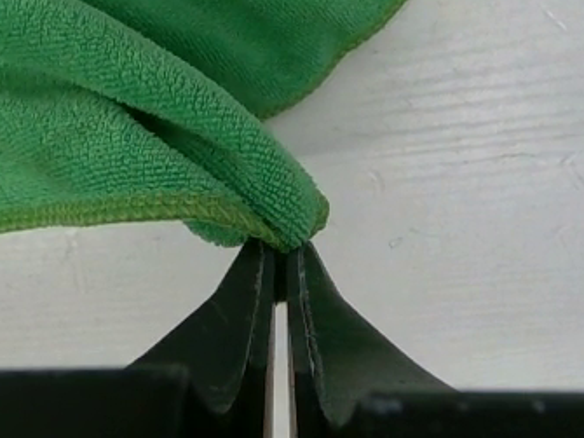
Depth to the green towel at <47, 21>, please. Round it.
Looks like 6 inches.
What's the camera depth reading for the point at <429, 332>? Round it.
10 inches, roughly.
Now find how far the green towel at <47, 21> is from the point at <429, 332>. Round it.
Estimated: 7 inches.
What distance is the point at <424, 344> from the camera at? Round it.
The camera is 10 inches from the point at <424, 344>.
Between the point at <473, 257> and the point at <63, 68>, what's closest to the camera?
Closer: the point at <63, 68>
